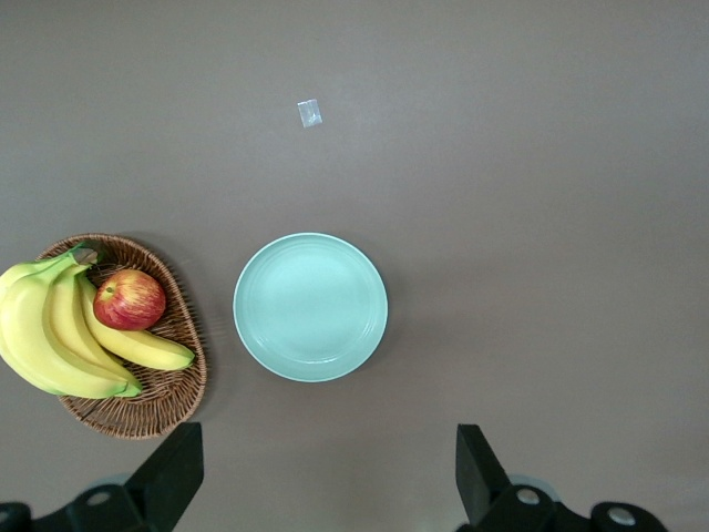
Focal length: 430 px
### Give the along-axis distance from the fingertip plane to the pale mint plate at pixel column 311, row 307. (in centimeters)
40.6 centimeters or so.

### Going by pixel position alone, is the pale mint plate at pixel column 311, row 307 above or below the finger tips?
The pale mint plate at pixel column 311, row 307 appears above the finger tips in the picture.

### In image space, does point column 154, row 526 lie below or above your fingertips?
Point column 154, row 526 appears below the fingertips in the 2D image.

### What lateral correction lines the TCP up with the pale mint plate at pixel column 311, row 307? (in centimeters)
Roughly 5.2 centimeters to the left.

